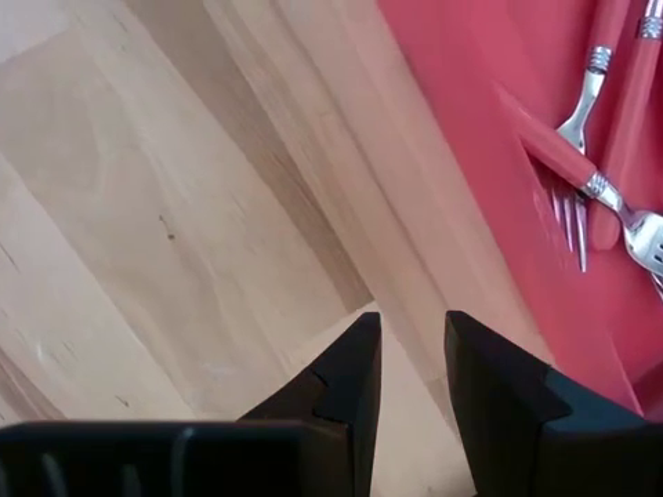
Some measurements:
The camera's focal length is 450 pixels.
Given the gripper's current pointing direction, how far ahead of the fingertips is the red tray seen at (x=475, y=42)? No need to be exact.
12 centimetres
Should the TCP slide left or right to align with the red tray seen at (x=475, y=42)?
Right
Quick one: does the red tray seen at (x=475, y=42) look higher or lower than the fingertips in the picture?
Higher
